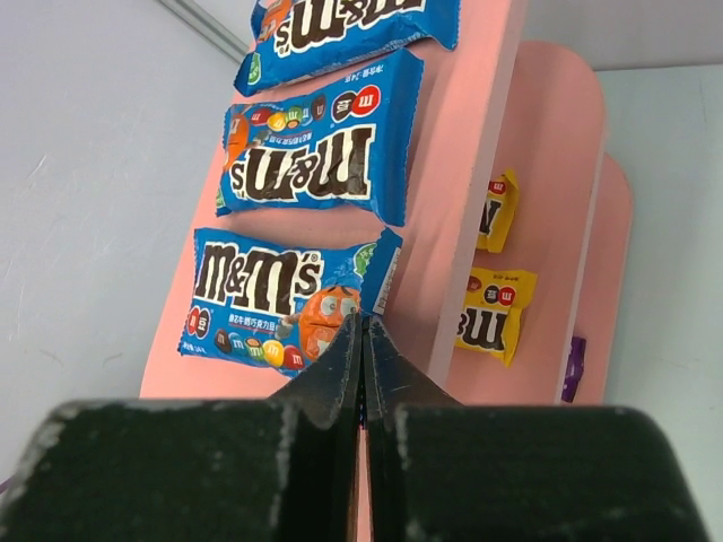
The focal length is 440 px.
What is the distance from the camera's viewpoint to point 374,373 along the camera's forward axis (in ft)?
0.307

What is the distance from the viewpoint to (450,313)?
157 mm

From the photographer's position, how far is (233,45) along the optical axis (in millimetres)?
792

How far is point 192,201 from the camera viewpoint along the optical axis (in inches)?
32.75

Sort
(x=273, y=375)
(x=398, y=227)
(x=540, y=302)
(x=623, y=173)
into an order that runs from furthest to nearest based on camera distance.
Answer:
(x=623, y=173), (x=540, y=302), (x=273, y=375), (x=398, y=227)

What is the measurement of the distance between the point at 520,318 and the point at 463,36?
0.187m

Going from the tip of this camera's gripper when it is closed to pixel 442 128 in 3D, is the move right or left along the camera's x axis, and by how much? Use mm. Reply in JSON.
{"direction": "right", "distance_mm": 31}

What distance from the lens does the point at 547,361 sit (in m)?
0.283

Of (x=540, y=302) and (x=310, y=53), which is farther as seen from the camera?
(x=540, y=302)

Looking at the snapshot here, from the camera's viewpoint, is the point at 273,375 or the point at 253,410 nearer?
the point at 253,410

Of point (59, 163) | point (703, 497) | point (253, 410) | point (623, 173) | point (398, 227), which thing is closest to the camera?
point (253, 410)

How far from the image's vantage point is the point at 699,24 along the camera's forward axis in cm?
41.7

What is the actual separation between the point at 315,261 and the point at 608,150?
451mm

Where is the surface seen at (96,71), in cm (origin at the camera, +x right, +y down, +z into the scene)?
(-41.4, -31.0, 66.9)

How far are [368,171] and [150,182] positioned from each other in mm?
723

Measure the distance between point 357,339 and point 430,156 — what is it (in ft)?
0.292

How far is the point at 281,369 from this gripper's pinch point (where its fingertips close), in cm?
4.2

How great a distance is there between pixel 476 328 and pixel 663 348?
0.760 feet

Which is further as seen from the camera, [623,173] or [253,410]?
[623,173]

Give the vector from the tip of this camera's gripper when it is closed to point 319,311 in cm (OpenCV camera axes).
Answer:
(-1.6, -0.3, 0.9)

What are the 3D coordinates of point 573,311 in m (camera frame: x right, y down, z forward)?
(0.136, 0.024, 0.289)

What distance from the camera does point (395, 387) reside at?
85 millimetres

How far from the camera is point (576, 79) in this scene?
32.7 cm

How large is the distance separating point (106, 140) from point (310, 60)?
63.5cm

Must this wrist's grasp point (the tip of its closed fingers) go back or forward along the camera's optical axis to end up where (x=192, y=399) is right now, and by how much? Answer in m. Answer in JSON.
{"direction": "back", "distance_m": 0.114}

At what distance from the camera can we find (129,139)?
0.726 m

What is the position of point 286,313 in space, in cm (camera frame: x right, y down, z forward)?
(-3.0, 1.5, 16.7)
